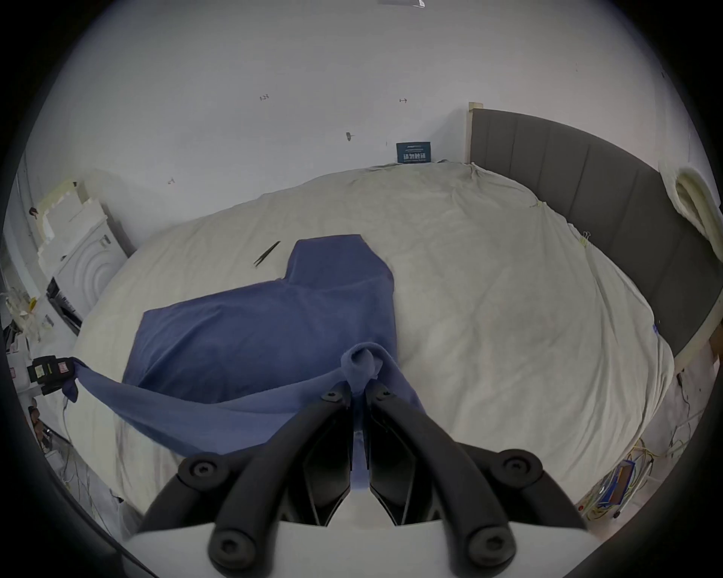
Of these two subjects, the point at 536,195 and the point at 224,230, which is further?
the point at 224,230

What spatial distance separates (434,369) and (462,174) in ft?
2.468

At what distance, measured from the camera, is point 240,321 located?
12.15 inches

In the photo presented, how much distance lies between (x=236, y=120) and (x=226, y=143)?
121 mm

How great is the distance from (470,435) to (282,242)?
516 millimetres

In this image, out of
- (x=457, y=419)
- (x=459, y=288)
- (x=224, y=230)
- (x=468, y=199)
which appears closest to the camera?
(x=457, y=419)

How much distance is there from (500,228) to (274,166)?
0.961m

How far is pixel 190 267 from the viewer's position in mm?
494

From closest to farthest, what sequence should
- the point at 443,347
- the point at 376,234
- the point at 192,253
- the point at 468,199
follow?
the point at 443,347
the point at 376,234
the point at 468,199
the point at 192,253

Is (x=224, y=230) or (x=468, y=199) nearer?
(x=468, y=199)

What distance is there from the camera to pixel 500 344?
0.240 metres

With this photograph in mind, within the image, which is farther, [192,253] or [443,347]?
[192,253]

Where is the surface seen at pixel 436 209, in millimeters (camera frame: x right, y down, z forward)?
(189, -204, 498)

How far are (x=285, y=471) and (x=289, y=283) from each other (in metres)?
0.336

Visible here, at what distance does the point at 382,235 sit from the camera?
44.5 cm

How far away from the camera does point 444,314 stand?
28.8 cm

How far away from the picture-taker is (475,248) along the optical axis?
1.219 ft

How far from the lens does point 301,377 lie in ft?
0.789

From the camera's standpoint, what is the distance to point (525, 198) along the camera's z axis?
1.546ft

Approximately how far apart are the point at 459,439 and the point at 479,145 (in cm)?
103.2

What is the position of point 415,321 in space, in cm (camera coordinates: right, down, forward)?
(7.4, 4.4, 28.7)

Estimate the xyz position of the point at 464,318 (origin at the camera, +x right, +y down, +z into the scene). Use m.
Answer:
(0.145, 0.040, 0.277)

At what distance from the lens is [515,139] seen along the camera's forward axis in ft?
1.594
